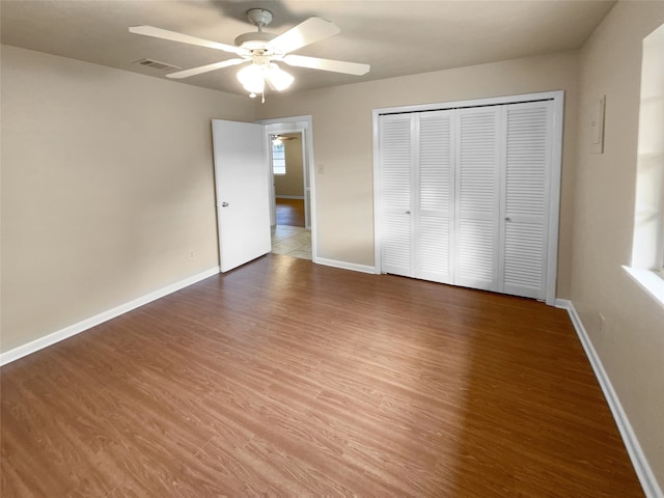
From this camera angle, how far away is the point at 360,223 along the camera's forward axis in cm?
489

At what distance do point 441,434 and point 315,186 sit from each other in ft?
12.1

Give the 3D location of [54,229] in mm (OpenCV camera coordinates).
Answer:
(-2305, -159, 3180)

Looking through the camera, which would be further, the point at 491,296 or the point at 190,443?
the point at 491,296

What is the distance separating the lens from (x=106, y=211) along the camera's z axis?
3594mm

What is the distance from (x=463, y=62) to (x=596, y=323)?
2590 millimetres

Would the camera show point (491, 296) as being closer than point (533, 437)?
No

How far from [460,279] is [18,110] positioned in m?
4.29

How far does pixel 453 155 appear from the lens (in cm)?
405

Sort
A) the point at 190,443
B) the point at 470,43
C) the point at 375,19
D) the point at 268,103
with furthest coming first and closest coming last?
the point at 268,103 > the point at 470,43 > the point at 375,19 > the point at 190,443

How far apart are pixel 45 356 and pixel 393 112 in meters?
4.04

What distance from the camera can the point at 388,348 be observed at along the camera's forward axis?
3006mm

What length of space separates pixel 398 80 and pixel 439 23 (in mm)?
1659

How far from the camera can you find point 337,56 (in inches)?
131

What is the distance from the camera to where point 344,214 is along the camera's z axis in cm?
500

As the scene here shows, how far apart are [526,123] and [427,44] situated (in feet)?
4.23

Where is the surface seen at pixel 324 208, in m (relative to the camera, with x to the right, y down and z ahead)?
(-0.10, -0.55, 5.16)

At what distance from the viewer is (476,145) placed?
153 inches

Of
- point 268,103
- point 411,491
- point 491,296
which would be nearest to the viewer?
point 411,491

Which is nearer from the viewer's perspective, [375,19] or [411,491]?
[411,491]

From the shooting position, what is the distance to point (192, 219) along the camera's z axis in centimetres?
460

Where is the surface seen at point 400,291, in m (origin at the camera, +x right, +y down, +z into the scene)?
(0.77, 0.47, 4.27)

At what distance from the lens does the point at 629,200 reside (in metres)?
2.02
